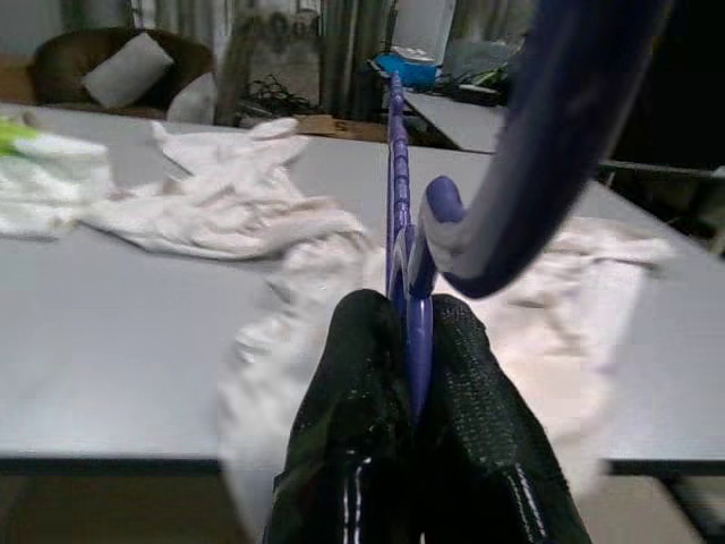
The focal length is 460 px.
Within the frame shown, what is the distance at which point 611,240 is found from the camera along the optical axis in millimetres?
526

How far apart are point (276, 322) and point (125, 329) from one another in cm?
11.1

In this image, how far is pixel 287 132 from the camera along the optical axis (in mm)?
759

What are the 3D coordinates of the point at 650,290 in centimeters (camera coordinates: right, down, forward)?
(30.3, 2.0, 47.3)

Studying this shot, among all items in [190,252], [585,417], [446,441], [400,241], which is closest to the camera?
[446,441]

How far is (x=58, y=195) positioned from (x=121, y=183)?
0.274 feet

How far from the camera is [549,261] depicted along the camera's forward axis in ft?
1.508

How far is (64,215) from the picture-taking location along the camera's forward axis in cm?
43.5

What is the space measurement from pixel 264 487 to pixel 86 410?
116 millimetres

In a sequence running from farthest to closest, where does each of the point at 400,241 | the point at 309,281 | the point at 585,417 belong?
1. the point at 309,281
2. the point at 585,417
3. the point at 400,241

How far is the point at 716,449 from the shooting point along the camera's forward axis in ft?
0.963

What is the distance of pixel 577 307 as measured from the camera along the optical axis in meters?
0.396

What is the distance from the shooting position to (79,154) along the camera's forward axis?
502 mm

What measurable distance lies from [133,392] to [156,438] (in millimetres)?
40

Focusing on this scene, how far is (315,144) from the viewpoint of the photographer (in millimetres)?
797

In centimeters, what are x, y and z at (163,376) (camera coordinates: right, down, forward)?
(-12.4, 6.6, 28.7)

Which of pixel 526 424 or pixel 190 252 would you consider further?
pixel 190 252

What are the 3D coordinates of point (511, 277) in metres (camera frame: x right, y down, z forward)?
(0.018, 0.001, 0.054)

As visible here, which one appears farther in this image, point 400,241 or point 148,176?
point 148,176

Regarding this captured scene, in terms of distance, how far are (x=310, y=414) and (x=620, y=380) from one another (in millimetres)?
348

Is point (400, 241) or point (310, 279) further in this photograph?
point (310, 279)

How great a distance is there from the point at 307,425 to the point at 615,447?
289 millimetres

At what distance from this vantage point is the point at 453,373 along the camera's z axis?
2.58 inches
